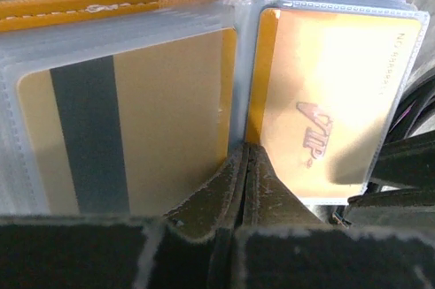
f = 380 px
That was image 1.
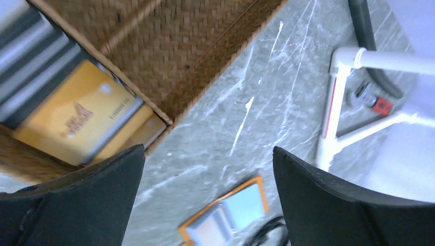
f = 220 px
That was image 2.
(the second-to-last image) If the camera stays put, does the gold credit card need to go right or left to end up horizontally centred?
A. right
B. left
B
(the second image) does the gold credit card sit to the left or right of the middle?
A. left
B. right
A
